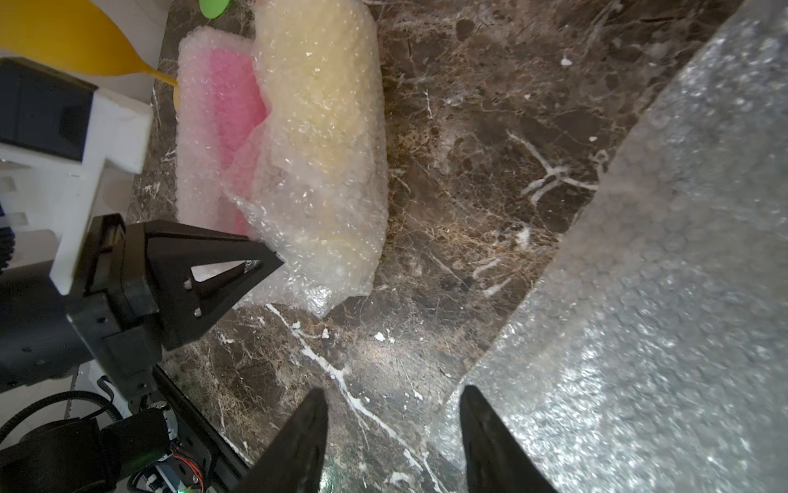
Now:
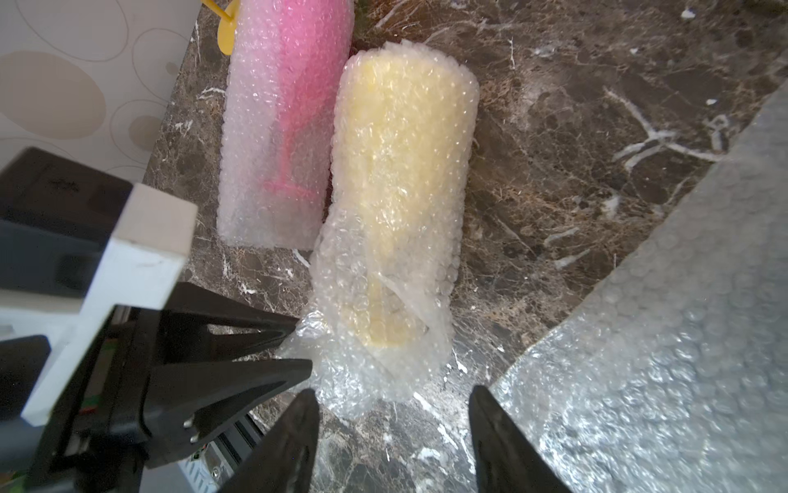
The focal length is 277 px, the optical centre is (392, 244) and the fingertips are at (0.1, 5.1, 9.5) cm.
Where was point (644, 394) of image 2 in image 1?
[562, 407]
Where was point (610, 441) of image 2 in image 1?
[541, 451]
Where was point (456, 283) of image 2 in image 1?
[405, 318]
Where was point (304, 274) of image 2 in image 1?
[274, 320]
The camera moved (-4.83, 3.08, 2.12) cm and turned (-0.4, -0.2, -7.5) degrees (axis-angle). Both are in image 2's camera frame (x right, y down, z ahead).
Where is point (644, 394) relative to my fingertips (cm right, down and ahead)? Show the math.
Match in image 1: (562, 407)
Lens distortion: small
With the camera's turn undone = (562, 407) rotated by (0.4, 0.2, 7.5) degrees = (540, 426)
Shift in x = 540 − 644 = -104 px
Pixels from centre = 540 − 392 = 148 px
Depth = (focal length × move right − pixels from centre × move ahead) / shift = (277 × (-4.83) − 148 × 2.12) / (-104) = (-1337.91 − 313.76) / (-104) = -1651.67 / (-104) = 15.9 cm
Right of the camera ≈ 14.6 cm
Down from the camera ≈ 8.0 cm
From the fingertips = (right, down, depth) − fingertips = (14.6, 8.0, 15.9) − (0.1, 5.1, 9.5) = (14.5, 2.9, 6.4) cm
Is that point where the fingertips would close? no
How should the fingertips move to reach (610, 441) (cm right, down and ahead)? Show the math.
Match in image 1: (541, 451)
Lens distortion: small
With the camera's turn undone = (541, 451) rotated by (0.4, 0.2, 7.5) degrees = (513, 466)
Shift in x = 513 − 610 = -97 px
Pixels from centre = 513 − 392 = 121 px
Depth = (focal length × move right − pixels from centre × move ahead) / shift = (277 × (-4.83) − 121 × 2.12) / (-97) = (-1337.91 − 256.52) / (-97) = -1594.43 / (-97) = 16.4 cm
Right of the camera ≈ 13.0 cm
Down from the camera ≈ 10.9 cm
From the fingertips = (right, down, depth) − fingertips = (13.0, 10.9, 16.4) − (0.1, 5.1, 9.5) = (12.9, 5.8, 6.9) cm
Is that point where the fingertips would close? no
